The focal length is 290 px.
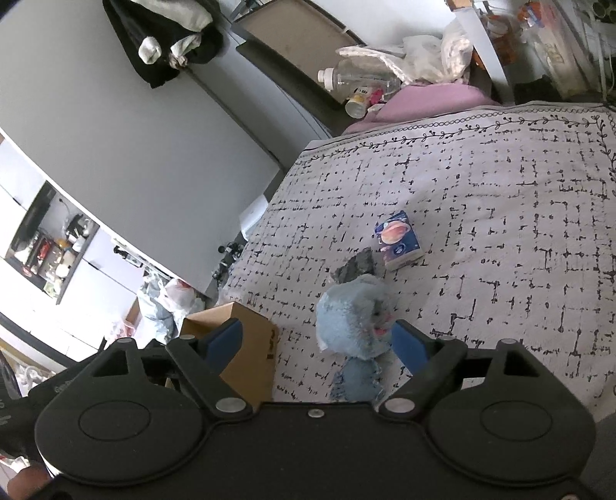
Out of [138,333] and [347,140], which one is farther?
[138,333]

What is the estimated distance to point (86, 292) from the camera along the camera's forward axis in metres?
1.843

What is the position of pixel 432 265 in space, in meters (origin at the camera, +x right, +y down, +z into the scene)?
(0.137, 0.015, 0.320)

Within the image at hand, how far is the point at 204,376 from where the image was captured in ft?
0.218

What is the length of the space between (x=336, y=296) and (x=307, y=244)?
0.720 ft

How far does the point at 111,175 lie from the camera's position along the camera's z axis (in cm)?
104.6

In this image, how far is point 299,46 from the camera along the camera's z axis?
0.679 metres

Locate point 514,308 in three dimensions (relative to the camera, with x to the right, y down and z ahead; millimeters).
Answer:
(190, 52, 225)

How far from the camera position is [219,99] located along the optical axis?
1368 millimetres

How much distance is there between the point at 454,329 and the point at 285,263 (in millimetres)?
321

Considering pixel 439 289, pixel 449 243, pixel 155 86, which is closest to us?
pixel 439 289

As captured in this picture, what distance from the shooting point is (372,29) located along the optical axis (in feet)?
2.390

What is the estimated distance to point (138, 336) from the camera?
1.904 metres

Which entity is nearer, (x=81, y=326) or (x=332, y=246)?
(x=332, y=246)

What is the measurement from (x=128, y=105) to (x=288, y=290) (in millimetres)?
1278

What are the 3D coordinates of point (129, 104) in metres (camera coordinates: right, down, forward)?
(-0.897, -0.719, 1.027)

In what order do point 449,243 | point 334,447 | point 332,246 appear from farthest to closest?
1. point 332,246
2. point 449,243
3. point 334,447

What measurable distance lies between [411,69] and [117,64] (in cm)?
133.5

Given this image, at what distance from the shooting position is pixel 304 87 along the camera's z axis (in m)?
0.677

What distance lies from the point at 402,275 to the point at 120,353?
1.048 ft

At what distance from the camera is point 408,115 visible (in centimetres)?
53.3

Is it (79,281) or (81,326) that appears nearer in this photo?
(79,281)

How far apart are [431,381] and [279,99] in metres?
1.401
